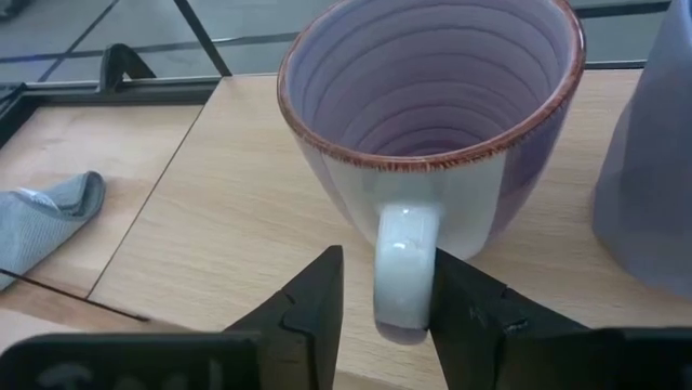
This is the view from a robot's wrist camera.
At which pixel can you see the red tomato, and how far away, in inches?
I can't spot any red tomato.

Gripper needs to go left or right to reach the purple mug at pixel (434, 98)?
Right.

